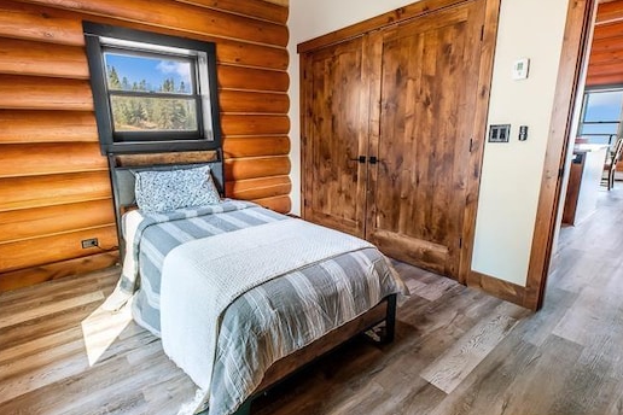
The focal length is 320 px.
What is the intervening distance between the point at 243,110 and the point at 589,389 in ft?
10.7

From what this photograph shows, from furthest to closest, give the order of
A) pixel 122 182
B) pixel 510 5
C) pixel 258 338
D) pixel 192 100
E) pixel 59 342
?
1. pixel 192 100
2. pixel 122 182
3. pixel 510 5
4. pixel 59 342
5. pixel 258 338

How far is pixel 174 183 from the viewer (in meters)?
2.54

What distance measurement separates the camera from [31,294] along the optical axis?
7.36 feet

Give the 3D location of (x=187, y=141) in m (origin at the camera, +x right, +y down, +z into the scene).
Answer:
(-1.20, -0.64, 2.95)

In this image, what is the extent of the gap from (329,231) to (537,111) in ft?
4.93

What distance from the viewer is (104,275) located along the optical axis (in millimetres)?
2580

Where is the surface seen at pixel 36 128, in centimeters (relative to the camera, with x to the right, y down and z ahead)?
(-207, -60, 220)

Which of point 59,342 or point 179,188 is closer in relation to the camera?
point 59,342

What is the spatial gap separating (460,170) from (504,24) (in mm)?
982

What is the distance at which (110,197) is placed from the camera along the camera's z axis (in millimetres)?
2623

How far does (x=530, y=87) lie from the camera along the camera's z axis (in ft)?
6.85

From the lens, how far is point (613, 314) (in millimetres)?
2257

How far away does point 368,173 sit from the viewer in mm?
3142

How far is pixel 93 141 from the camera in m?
2.46

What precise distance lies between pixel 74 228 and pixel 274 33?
2.82 metres

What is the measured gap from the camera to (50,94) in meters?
2.20

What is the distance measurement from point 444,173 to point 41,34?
319cm

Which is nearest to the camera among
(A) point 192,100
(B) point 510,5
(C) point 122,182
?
(B) point 510,5

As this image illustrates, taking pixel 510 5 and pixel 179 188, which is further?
pixel 179 188

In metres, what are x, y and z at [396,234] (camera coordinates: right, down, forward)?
(0.77, 0.25, 3.03)

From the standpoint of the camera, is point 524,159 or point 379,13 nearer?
point 524,159

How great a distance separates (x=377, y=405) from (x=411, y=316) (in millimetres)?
794
